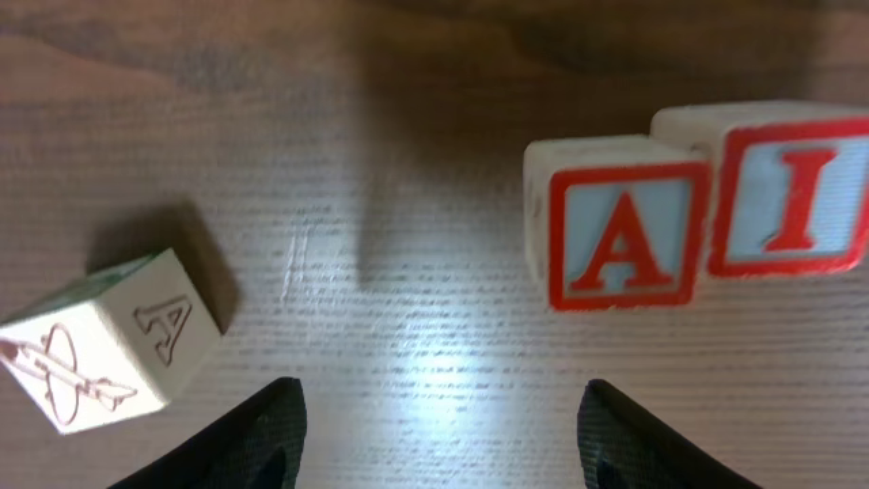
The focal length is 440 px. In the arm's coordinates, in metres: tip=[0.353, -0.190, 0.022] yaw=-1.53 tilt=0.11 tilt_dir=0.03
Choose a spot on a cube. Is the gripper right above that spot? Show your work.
Cube: at (106, 347)
Where the gripper would land: (434, 324)
Gap right in the picture: about -0.071 m
Gap up in the picture: about 0.011 m, ignoring height (the point only appears below the landing spot because of the viewpoint)
Picture right, in the arm's axes = (cos(yaw), sin(yaw)) = (cos(-1.53), sin(-1.53)) = (0.041, -0.999)
Picture up, in the arm's axes = (-sin(yaw), cos(yaw)) = (0.999, 0.041)
Move = gap right * picture right + gap up * picture up = -0.071 * (0.041, -0.999) + 0.011 * (0.999, 0.041) = (0.008, 0.071) m
New position = tip + move = (0.353, -0.190) + (0.008, 0.071) = (0.361, -0.119) m
Distance to move = sqrt(0.008^2 + 0.071^2) = 0.071 m
Lined up (within 0.02 m)? 0.071 >= 0.02, so no
